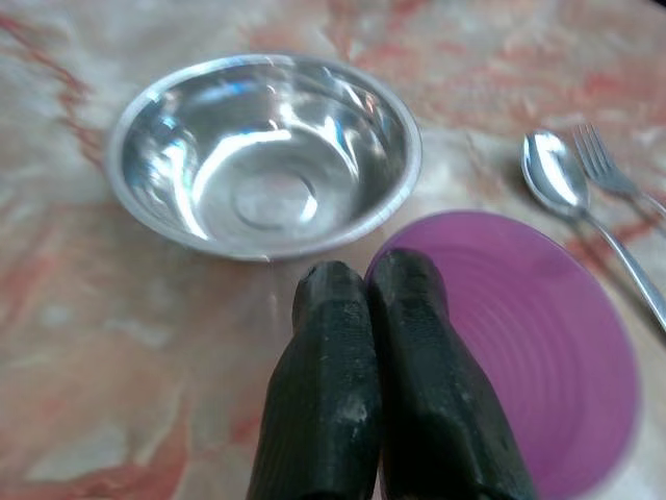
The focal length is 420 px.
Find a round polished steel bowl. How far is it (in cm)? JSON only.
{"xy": [265, 151], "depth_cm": 24.8}
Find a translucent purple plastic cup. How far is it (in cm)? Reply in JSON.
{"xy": [520, 344], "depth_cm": 13.6}
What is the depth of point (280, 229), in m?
0.23
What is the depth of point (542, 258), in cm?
13.3
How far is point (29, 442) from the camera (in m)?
0.16
